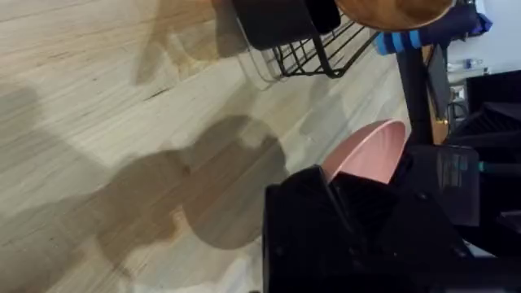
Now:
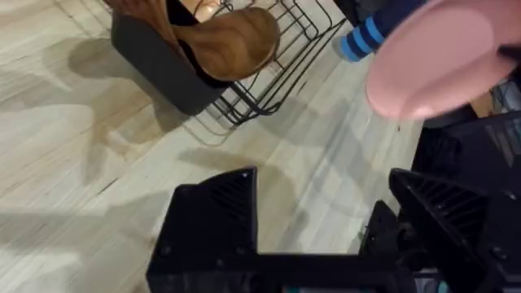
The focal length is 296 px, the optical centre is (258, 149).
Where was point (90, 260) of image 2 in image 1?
[126, 168]
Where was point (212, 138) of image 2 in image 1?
[258, 81]
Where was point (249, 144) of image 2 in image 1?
[286, 100]
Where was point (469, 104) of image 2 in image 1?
[430, 129]
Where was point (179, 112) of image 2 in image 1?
[237, 41]
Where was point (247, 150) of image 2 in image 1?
[283, 106]
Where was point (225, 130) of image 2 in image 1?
[271, 77]
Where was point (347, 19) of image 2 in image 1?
hidden
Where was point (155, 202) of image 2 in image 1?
[198, 127]
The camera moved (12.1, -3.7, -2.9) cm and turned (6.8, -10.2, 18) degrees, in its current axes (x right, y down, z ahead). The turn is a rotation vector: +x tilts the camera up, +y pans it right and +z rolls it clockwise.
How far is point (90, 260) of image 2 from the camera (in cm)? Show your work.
In image 1: (126, 168)
Lens distortion: small
Corrected for the turn = (126, 168) rotated by (-6.8, 10.2, -18) degrees = (199, 232)
Shift in x = 199 - 90 = 109 px
Pixels from centre = 199 - 258 = -59 px
Depth = (focal length · move right - pixels from centre · move ahead) / shift = (296 · 12.1 - (-59) · (-2.9)) / 109 = (3581.6 - 171.1) / 109 = 3410.5 / 109 = 31.3 cm
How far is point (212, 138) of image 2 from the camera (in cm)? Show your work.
In image 1: (258, 81)
Lens distortion: small
Corrected for the turn = (258, 81) rotated by (-6.8, 10.2, -18) degrees = (294, 111)
Shift in x = 294 - 212 = 82 px
Pixels from centre = 294 - 258 = 36 px
Depth = (focal length · move right - pixels from centre · move ahead) / shift = (296 · 12.1 - 36 · (-2.9)) / 82 = (3581.6 - (-104.4)) / 82 = 3686 / 82 = 45.0 cm
